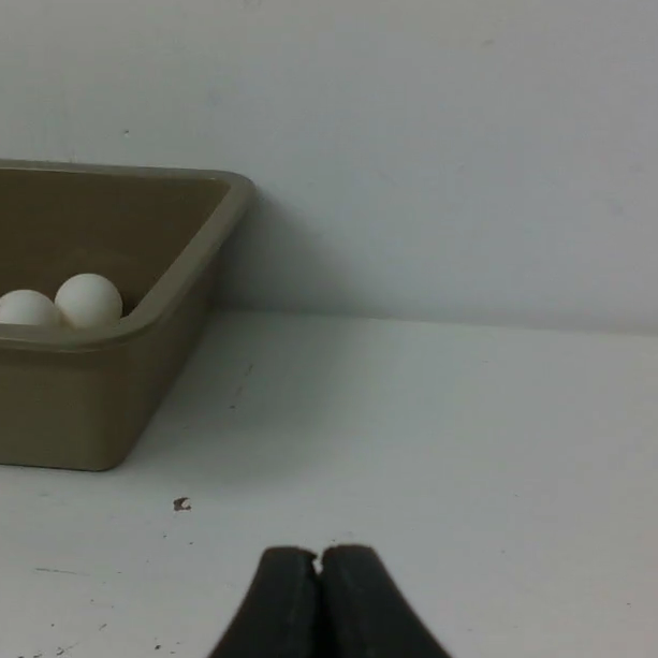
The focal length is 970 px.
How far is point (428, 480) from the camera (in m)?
0.47
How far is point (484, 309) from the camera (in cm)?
60.8
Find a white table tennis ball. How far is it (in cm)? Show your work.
Position in the image: (87, 297)
Endpoints: (55, 300), (121, 300)
Span in pixels = 121 - 55 = 66 px
Real span ~ 3.9 cm
Distance from the camera = focal length * real span / span in pixels = 970 * 3.9 / 66 = 57.3 cm
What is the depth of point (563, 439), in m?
0.50
